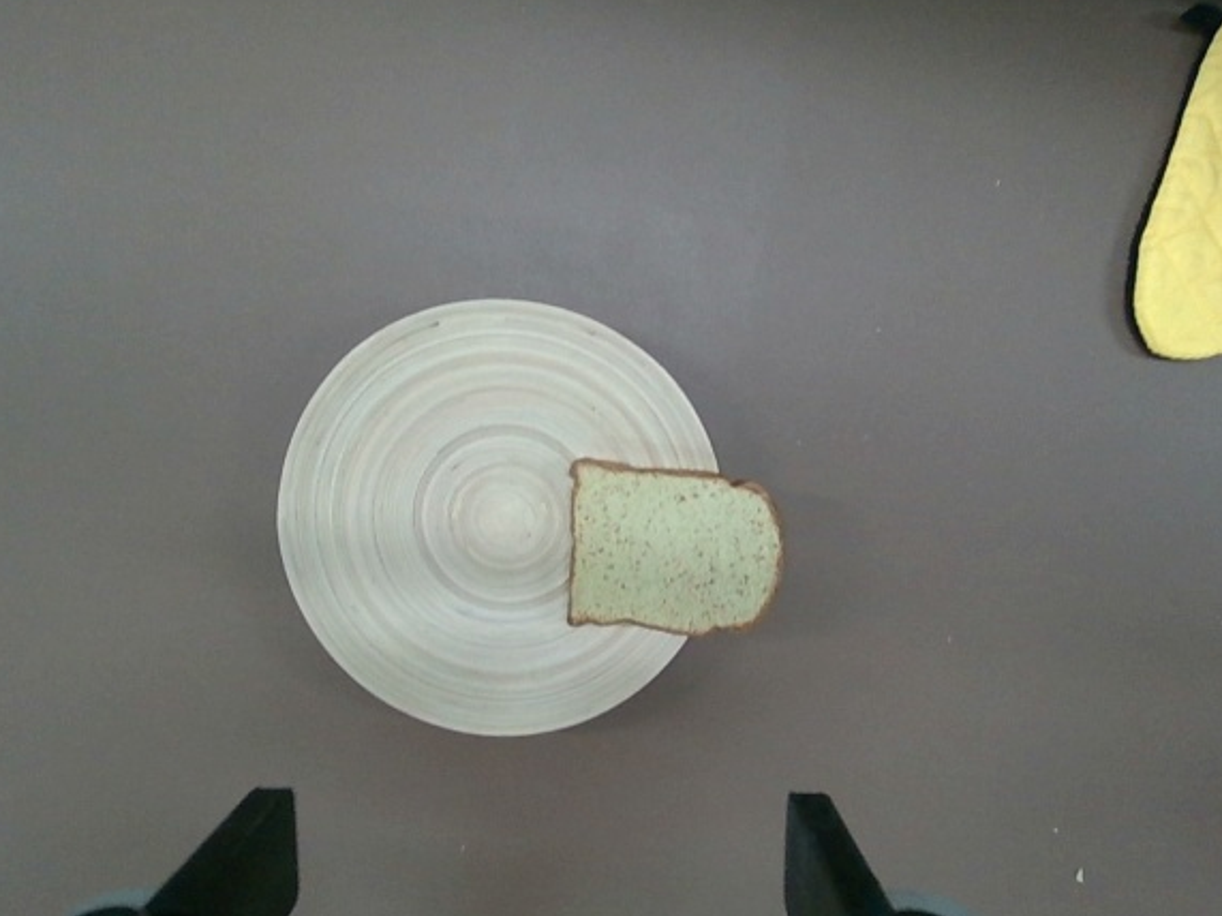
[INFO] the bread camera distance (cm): 54.7
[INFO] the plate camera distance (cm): 56.9
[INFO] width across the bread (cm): 13.8
